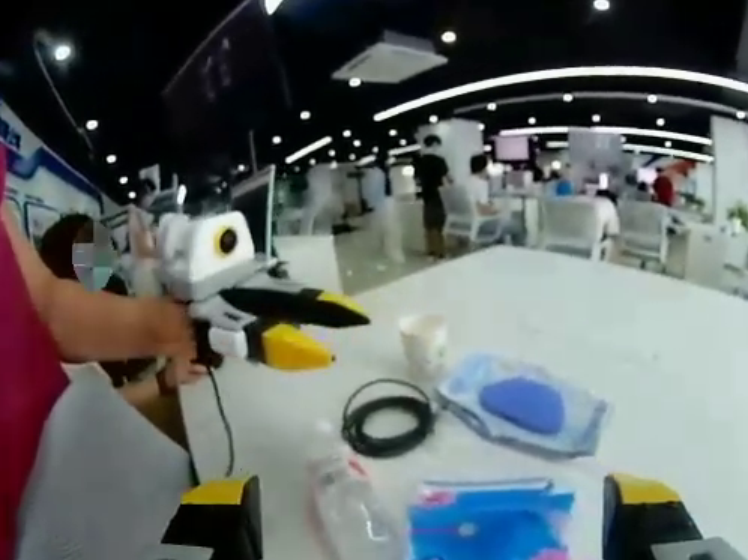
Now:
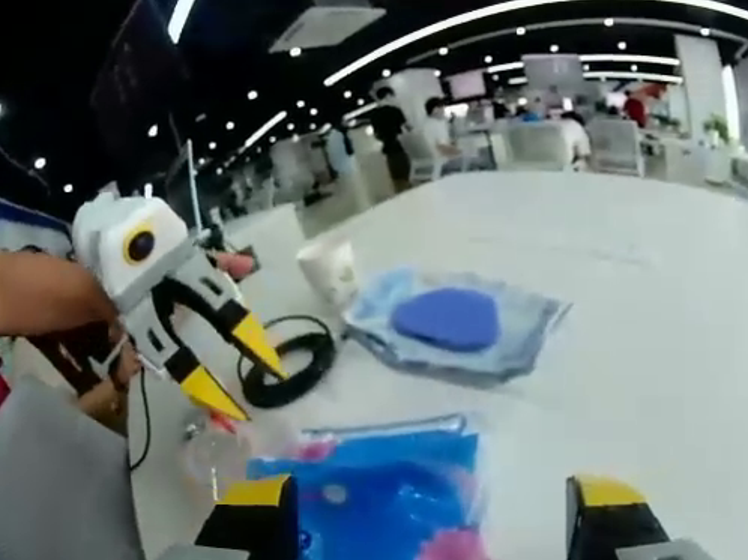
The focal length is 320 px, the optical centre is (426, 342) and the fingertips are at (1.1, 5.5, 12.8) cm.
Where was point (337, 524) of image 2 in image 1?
[466, 550]
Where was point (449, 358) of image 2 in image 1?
[530, 436]
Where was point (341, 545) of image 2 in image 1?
out of view
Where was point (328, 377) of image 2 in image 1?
[431, 439]
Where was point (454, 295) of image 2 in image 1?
[528, 384]
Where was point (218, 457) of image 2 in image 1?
[356, 500]
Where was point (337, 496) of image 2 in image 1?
[468, 530]
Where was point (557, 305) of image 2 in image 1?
[606, 405]
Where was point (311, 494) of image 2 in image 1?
[448, 530]
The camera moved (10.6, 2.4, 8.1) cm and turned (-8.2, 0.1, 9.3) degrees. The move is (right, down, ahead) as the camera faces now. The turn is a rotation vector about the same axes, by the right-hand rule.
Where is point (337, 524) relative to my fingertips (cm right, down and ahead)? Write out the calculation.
Same point in image 1: (466, 550)
Lens distortion: too large to triangulate
Depth: about 15.2 cm
Right of the camera: about -5.0 cm
Down from the camera: about 10.2 cm
Offset = (right, down, depth) - fingertips = (-5.0, 10.2, 15.2) - (1.1, 5.5, 12.8) = (-6.1, 4.7, 2.4) cm
Would the fingertips close on that exact spot? no
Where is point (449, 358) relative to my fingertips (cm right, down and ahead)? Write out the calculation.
Same point in image 1: (530, 436)
Lens distortion: too large to triangulate
Depth: about 25.6 cm
Right of the camera = (x - centre x) * depth / focal length = (449 - 426) * 25.6 / 320 = 1.8 cm
Down from the camera = (y - centre y) * depth / focal length = (358 - 342) * 25.6 / 320 = 1.3 cm
Offset = (right, down, depth) - fingertips = (1.8, 1.3, 25.6) - (1.1, 5.5, 12.8) = (0.7, -4.2, 12.8) cm
Would the fingertips close on that exact spot? no
